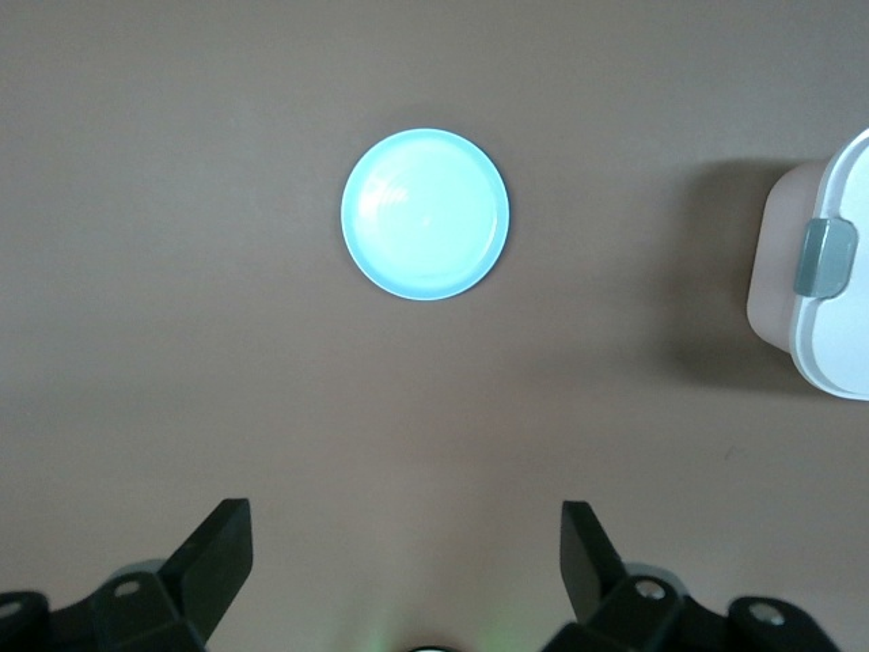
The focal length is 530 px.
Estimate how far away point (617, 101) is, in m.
0.56
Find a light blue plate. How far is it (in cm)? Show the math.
Position in the image: (424, 207)
Opposite edges: (425, 129), (425, 299)
Apparent size = 299 − 129 = 170 px
Real size ≈ 18.4 cm
Distance from the camera = focal length × real size / apparent size = 530 × 18.4 / 170 = 57.4 cm
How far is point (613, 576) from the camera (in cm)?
11.4
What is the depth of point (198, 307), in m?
0.63
